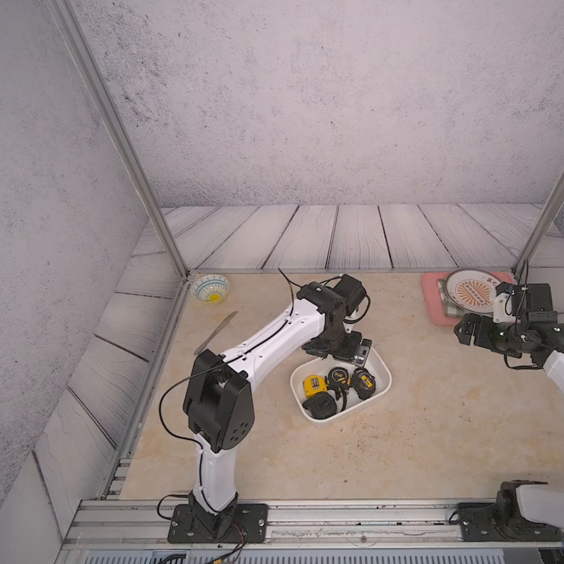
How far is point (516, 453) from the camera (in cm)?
84.3
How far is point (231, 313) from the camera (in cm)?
113.5
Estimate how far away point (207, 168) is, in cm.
99.2
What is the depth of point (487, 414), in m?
0.911
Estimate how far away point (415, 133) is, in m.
0.921
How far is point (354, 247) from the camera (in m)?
1.206
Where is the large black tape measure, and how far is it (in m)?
(322, 405), 0.879 m
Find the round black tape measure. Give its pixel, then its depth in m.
(339, 379), 0.930 m
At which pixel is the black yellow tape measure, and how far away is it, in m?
(364, 384), 0.918 m
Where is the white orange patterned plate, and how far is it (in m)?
(470, 290), 1.162 m
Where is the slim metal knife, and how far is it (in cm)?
(231, 316), 113.5 cm
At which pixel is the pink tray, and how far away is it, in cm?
(431, 298), 115.3 cm
